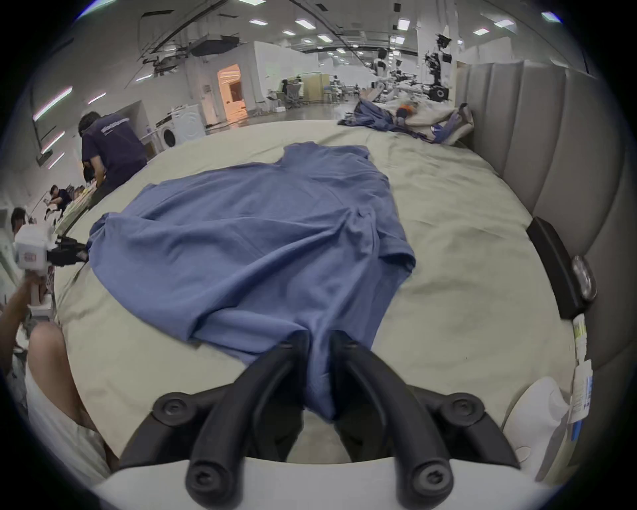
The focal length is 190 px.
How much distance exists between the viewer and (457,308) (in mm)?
128

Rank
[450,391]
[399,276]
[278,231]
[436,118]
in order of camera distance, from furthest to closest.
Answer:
[436,118], [278,231], [399,276], [450,391]

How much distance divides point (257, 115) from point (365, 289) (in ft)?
23.464

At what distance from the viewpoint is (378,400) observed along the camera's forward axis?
0.172 feet

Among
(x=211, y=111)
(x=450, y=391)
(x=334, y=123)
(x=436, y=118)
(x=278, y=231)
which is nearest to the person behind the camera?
(x=450, y=391)

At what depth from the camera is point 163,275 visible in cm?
16.0

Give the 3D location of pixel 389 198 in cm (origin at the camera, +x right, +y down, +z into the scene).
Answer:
(8.9, -7.1, 21.9)

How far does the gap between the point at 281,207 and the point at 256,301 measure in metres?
0.133

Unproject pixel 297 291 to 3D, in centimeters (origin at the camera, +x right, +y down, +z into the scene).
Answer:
(-1.6, 2.8, 14.2)

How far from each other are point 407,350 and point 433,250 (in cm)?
10.7

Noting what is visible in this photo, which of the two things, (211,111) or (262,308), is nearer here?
(262,308)

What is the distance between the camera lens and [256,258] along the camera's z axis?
0.552 feet

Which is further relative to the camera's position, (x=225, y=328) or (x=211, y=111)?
(x=211, y=111)

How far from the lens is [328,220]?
0.188m

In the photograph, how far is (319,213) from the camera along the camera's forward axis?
19.5 cm

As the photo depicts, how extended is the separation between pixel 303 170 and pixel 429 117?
535 mm

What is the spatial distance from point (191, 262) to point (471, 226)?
33.4cm

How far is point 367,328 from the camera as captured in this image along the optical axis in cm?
12.5

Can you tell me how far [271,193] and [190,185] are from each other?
8.27 inches

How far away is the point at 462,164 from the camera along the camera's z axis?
12.91 inches

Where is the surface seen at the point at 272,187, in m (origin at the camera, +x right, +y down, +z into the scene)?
(-0.068, -0.101, 0.266)

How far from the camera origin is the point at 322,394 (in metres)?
0.083

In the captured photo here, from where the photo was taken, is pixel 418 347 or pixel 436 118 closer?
pixel 418 347
